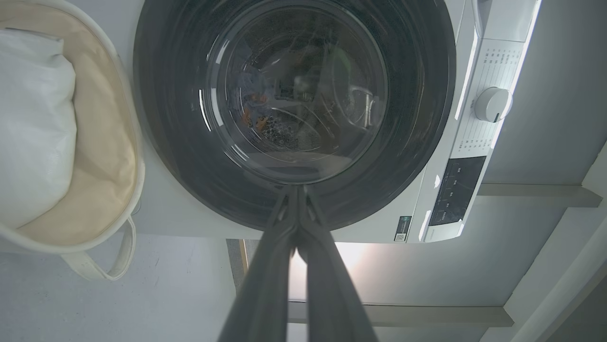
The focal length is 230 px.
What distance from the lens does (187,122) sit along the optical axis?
422 millimetres

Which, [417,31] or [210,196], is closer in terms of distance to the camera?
[417,31]

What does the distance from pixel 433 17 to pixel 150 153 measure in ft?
1.780

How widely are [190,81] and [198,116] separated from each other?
0.207 ft

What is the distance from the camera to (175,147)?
42.4 centimetres

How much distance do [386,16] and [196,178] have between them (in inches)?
16.75

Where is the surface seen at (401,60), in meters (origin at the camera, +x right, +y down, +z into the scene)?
(0.161, -0.165, 0.364)

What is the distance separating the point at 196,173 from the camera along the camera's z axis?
449mm

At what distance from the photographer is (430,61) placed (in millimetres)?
340

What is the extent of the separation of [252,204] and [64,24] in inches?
16.43

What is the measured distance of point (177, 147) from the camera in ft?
1.397

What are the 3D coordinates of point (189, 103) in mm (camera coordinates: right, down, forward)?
(-196, -108, 414)

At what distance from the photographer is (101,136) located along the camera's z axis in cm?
40.8

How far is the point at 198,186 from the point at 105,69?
0.818 ft

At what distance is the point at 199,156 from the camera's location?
0.446m

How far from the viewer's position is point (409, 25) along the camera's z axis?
13.10 inches

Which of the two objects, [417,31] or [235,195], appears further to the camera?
[235,195]

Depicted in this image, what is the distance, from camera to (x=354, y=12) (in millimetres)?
356

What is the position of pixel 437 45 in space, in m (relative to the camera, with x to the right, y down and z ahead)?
(0.198, -0.171, 0.327)

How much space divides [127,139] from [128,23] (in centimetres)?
19.3
